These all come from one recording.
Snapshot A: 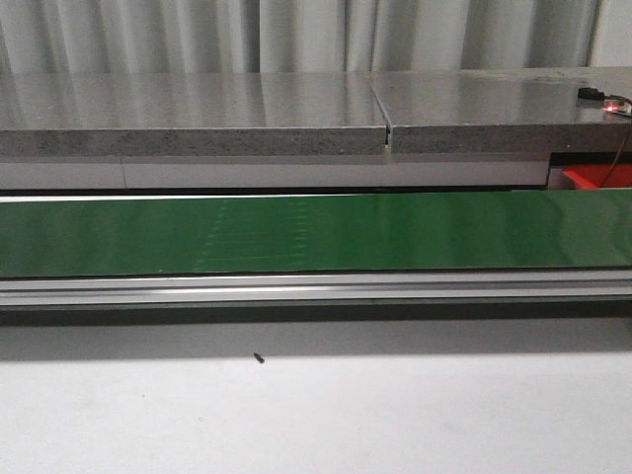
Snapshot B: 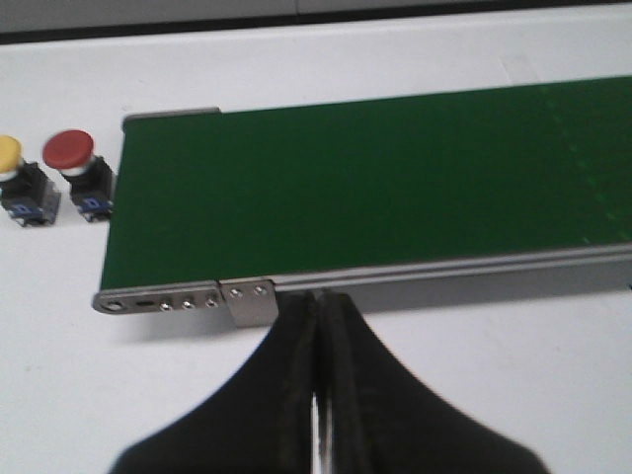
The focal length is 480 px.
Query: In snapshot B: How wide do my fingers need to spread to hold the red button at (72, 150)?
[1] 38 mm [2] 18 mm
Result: 1
